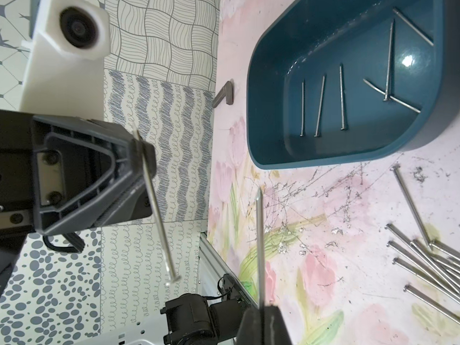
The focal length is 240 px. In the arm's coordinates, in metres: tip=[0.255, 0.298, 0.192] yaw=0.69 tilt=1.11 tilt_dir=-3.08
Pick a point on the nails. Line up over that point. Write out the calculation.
Nails: at (459, 278)
Spot straight below the gripper: (458, 266)
Offset right in the picture: about 0.000 m
Offset up in the picture: about -0.008 m
Picture right, in the arm's axes = (cos(yaw), sin(yaw)) = (cos(0.69), sin(0.69)) = (0.771, 0.637)
Picture up, in the arm's axes = (-sin(yaw), cos(yaw)) = (-0.637, 0.771)
Move = offset right * picture right + offset up * picture up = 0.000 * (0.771, 0.637) + (-0.008) * (-0.637, 0.771) = (0.005, -0.006) m
New position = tip + move = (0.255, 0.298) + (0.005, -0.006) = (0.260, 0.292) m
Distance to move = sqrt(0.005^2 + (-0.006)^2) = 0.008 m
Lined up before the move (within 0.02 m)? 0.008 < 0.02, so yes
